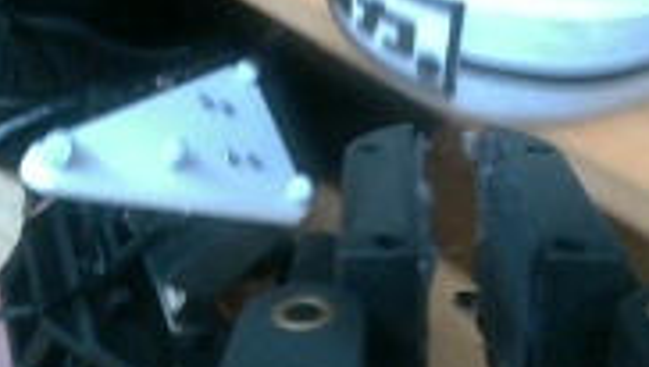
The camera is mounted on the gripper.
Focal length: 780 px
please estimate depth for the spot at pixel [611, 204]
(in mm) 125
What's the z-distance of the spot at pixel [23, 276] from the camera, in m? 0.217
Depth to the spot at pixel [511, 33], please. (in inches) 4.6
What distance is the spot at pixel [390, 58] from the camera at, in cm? 11.9
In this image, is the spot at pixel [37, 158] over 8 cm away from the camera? Yes.
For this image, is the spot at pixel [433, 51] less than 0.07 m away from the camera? No.
